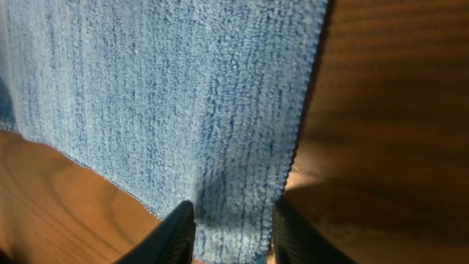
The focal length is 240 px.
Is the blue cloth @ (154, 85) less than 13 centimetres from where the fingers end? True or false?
True.
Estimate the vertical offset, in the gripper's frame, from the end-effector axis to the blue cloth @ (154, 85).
Up: 4.3 centimetres.
